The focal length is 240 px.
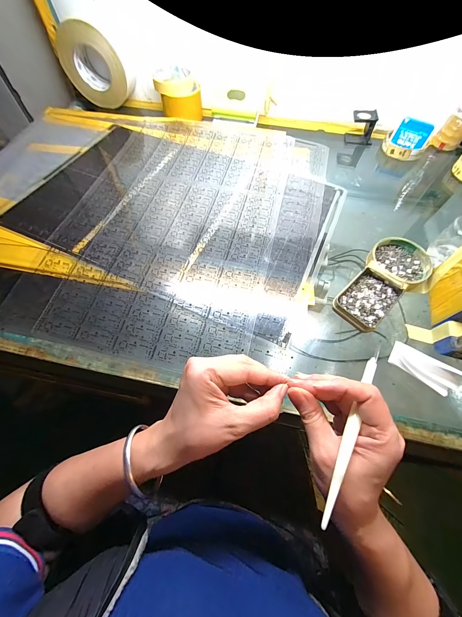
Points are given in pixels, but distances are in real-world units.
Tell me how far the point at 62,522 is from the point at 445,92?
900 mm

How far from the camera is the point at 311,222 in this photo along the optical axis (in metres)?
0.408

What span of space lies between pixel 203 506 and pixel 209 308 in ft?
1.043

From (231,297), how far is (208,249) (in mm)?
94

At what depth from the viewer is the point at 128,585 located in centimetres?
17.5

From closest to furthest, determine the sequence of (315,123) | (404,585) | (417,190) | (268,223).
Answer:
(404,585)
(268,223)
(315,123)
(417,190)

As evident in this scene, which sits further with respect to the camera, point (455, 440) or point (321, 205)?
point (321, 205)

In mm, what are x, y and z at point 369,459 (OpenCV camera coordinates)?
(104, 114, 185)

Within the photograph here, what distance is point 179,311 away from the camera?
0.325 m

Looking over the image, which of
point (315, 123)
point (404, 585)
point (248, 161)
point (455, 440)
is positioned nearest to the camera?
point (404, 585)

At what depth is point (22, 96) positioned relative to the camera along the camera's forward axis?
71.8 cm

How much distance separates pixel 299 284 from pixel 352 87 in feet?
1.763

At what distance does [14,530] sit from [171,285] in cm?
27.9

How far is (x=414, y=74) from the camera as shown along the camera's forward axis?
505mm

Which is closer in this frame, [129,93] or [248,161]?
[248,161]

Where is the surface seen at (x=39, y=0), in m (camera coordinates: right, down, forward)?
(-0.369, -0.594, 0.472)

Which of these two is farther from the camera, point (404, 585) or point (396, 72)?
point (396, 72)

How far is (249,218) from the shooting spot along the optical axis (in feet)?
1.345

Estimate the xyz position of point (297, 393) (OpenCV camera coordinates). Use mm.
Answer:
(57, 72, 208)

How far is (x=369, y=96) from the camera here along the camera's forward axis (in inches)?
21.71

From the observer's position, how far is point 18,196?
430 millimetres

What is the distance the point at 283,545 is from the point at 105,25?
39.46 inches

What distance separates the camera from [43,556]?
0.220 m
